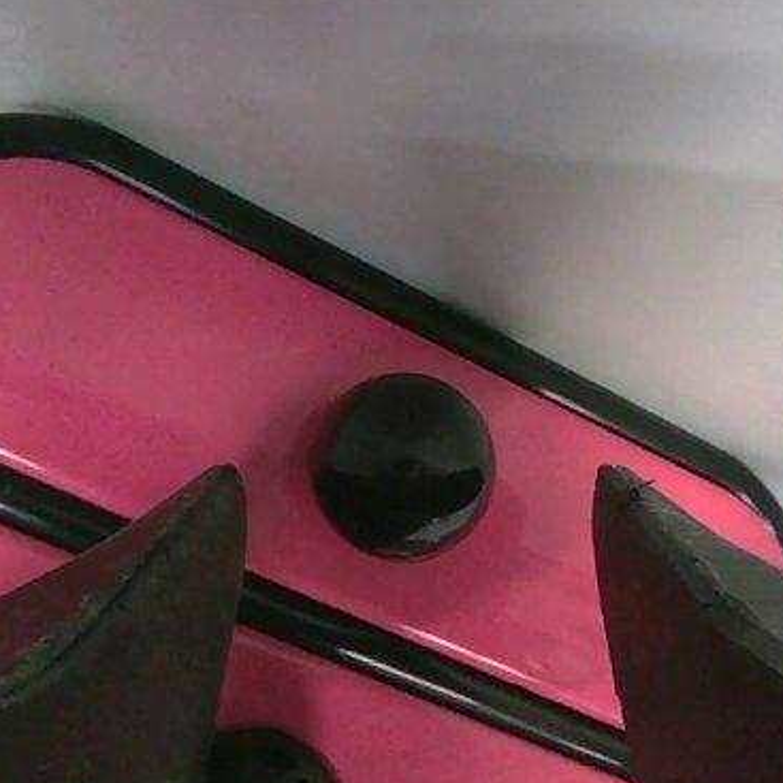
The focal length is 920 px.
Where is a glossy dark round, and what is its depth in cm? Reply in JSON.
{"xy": [406, 459], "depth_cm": 14.9}
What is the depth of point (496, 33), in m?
0.09
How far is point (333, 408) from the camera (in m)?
0.16
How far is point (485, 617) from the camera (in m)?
0.17
